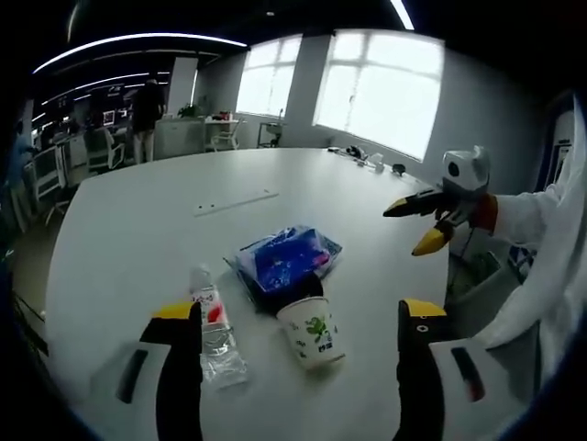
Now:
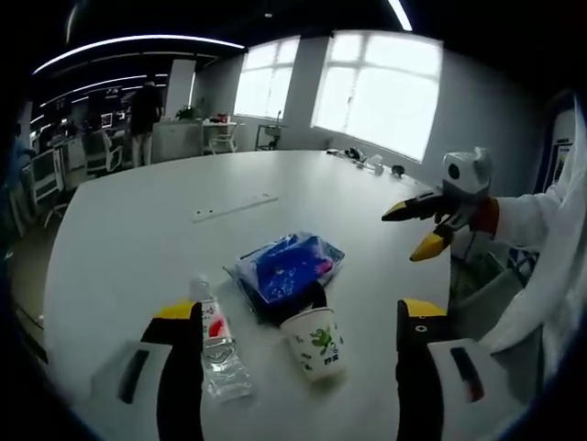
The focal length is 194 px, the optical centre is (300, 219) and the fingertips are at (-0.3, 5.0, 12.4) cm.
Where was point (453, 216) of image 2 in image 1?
[453, 212]
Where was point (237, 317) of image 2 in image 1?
[235, 306]
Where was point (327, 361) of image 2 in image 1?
[321, 349]
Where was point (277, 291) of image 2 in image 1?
[275, 281]
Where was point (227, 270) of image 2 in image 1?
[227, 261]
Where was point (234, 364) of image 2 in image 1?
[231, 349]
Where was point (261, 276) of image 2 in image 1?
[260, 266]
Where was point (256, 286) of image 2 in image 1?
[254, 276]
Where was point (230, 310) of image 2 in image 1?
[229, 300]
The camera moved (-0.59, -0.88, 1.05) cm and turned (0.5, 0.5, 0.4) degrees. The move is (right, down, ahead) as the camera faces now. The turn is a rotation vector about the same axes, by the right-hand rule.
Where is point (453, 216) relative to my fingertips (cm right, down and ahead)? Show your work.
Match in image 1: (453, 212)
Lens distortion: too large to triangulate
Depth by eye: about 21.8 cm
Right of the camera: about 22.5 cm
Down from the camera: about -0.4 cm
From the fingertips = (right, down, depth) - fingertips = (22.5, -0.4, 21.8) - (-0.3, 5.0, 12.4) = (22.8, -5.4, 9.4) cm
Between the fingers? no
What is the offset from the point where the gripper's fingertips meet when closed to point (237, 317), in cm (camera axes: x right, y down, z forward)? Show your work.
Match in image 1: (235, 306)
Lens distortion: too large to triangulate
Depth by eye: about 24.5 cm
Right of the camera: about -9.1 cm
Down from the camera: about 14.3 cm
From the fingertips = (right, down, depth) - fingertips = (-9.1, 14.3, 24.5) - (-0.3, 5.0, 12.4) = (-8.8, 9.3, 12.1) cm
Between the fingers? no
